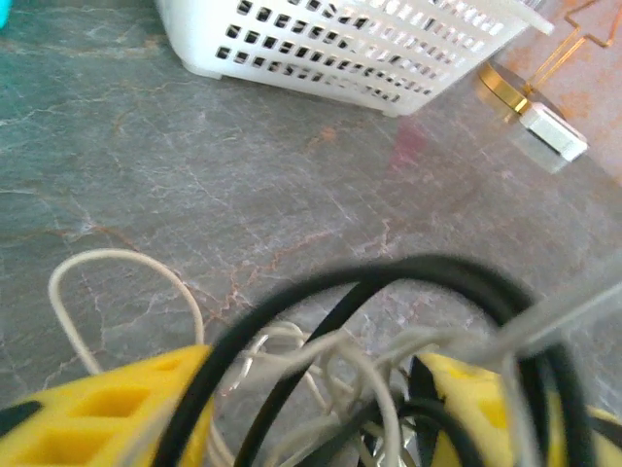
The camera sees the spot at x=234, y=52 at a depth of 8 in.
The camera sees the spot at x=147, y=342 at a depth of 4 in.
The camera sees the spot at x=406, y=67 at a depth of 10 in.
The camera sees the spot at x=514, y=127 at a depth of 19 in.
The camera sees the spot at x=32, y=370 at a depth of 4 in.
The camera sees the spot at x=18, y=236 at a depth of 4 in.
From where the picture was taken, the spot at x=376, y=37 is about 8 in away.
